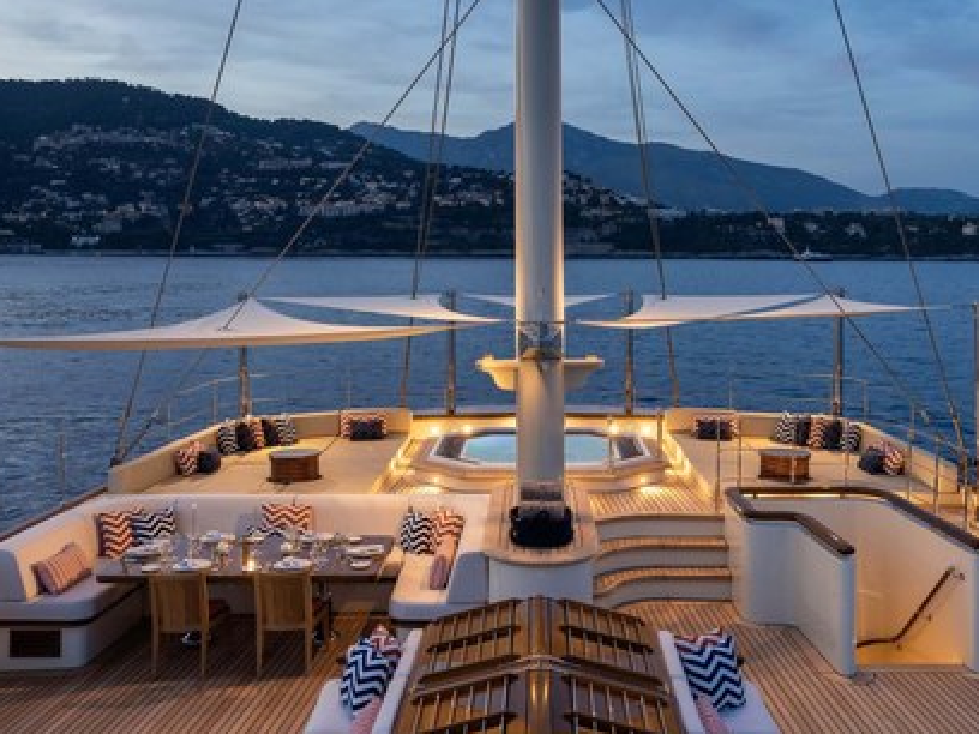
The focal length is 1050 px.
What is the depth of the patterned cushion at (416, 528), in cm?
718.4
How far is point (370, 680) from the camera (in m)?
4.277
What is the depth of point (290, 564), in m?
6.055
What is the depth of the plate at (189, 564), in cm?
605.5
